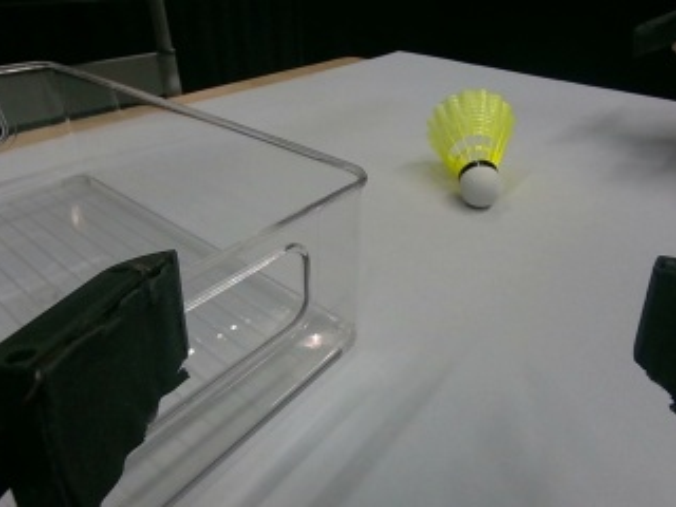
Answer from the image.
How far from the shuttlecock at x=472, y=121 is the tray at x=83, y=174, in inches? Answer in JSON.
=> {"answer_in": 10.4}
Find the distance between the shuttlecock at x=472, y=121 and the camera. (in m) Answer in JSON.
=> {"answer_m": 0.313}
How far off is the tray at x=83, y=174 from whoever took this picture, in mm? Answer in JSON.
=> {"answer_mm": 303}
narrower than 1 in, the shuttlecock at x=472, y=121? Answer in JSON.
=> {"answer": false}
